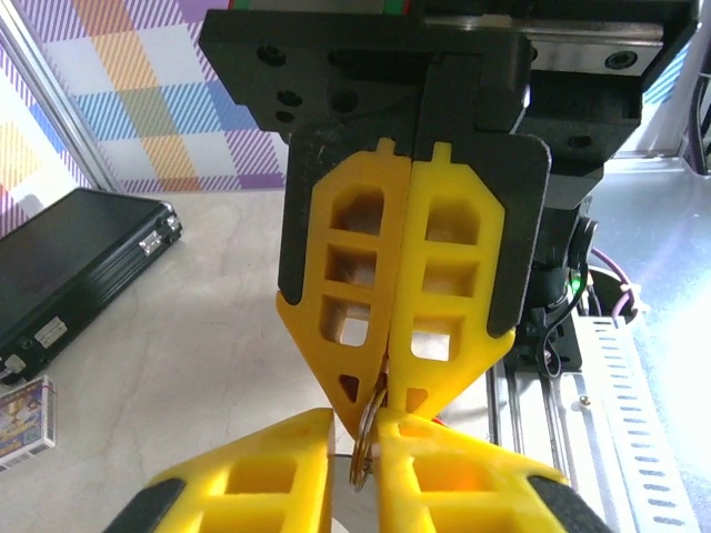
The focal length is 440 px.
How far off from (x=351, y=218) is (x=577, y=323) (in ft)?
1.427

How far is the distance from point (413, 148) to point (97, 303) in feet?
1.898

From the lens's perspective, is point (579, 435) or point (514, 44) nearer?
point (514, 44)

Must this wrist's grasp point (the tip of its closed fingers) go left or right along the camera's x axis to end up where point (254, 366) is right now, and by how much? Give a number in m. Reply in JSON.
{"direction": "left", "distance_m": 0.102}

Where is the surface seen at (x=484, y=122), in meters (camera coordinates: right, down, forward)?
(0.026, -0.028, 0.083)

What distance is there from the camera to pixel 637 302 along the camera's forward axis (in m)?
0.453

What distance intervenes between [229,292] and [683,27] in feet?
1.751

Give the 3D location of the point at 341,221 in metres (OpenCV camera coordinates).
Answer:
(-0.002, -0.010, 0.094)

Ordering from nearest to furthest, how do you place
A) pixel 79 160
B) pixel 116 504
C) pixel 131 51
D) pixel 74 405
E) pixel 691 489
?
pixel 691 489
pixel 116 504
pixel 74 405
pixel 131 51
pixel 79 160

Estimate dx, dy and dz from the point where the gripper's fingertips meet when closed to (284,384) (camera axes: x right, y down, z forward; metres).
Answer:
(-0.067, 0.085, 0.355)

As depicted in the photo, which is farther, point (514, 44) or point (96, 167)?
point (96, 167)

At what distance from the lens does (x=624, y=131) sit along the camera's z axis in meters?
0.104

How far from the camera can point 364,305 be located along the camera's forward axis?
3.62 inches

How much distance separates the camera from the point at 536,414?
38.5cm

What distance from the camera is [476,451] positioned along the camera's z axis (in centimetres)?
7.1

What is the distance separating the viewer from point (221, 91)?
28.74 inches

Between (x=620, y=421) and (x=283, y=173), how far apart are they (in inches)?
25.49

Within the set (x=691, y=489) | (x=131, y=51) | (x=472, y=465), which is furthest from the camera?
(x=131, y=51)

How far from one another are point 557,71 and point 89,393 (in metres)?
0.531

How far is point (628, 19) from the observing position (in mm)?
87

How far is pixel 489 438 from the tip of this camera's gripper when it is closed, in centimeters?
32.7

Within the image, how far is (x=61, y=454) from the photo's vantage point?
422 millimetres

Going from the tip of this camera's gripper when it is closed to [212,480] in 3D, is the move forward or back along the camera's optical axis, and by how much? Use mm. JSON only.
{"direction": "back", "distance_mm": 28}

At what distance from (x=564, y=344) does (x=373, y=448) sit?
40.2 centimetres

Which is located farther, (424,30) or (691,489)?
(691,489)

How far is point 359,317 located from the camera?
97 millimetres

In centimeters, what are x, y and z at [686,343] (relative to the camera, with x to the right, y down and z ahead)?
(32.3, 7.3, 41.4)
